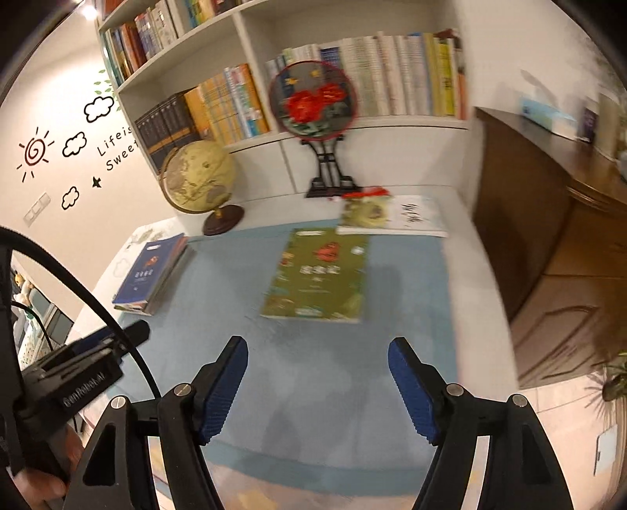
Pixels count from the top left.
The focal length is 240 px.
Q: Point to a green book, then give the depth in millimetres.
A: 319,275, 427 mm
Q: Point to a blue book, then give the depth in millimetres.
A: 150,270, 493 mm
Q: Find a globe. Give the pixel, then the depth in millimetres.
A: 197,172, 468 mm
